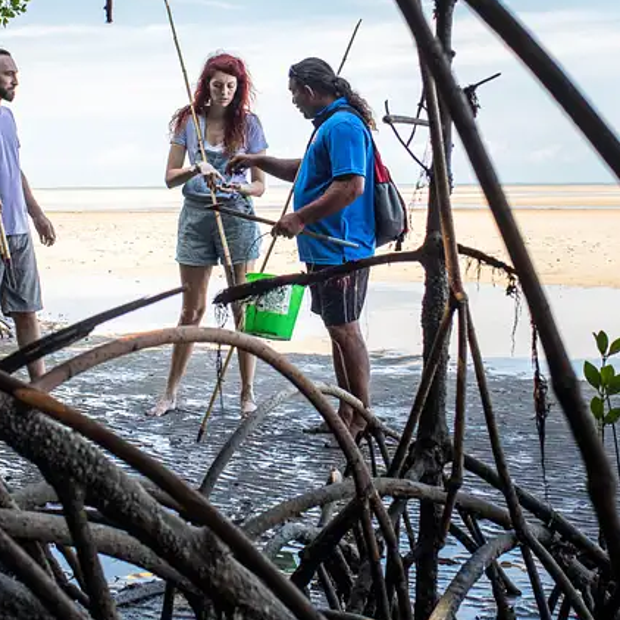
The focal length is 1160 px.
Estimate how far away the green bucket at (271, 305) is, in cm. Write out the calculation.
Edge pixels: (273, 275), (273, 340)
Physical span: about 27.9 cm
Span in the image = 340 - 275 = 65 px
Depth = focal length * physical span / span in the image = 1160 * 27.9 / 65 = 497.9 cm
